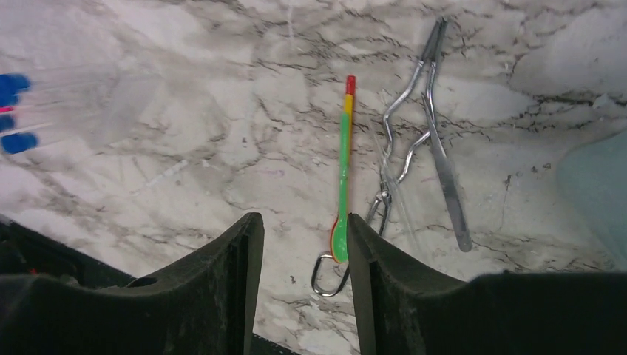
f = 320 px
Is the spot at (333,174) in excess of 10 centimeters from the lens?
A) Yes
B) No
A)
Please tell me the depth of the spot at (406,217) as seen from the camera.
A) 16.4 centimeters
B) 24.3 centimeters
B)
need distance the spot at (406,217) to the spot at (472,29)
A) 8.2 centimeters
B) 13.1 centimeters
B)
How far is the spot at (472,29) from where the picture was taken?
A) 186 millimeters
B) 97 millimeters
A)
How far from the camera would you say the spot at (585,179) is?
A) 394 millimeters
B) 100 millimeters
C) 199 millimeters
C)
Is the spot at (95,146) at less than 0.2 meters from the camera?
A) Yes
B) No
B)
